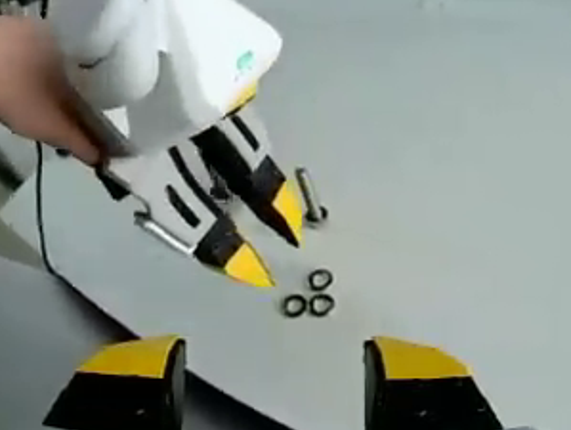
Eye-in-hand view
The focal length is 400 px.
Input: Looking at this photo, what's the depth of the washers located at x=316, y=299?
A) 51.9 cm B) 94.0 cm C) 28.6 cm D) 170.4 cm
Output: C
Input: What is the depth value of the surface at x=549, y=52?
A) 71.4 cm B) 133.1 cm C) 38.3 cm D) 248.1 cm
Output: C
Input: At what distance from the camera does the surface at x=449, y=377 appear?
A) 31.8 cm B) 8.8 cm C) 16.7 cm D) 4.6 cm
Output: B
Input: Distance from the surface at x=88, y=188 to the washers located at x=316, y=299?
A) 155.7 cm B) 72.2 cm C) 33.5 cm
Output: C
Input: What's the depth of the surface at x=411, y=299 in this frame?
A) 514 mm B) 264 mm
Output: B
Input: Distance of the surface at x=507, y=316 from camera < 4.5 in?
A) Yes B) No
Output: B
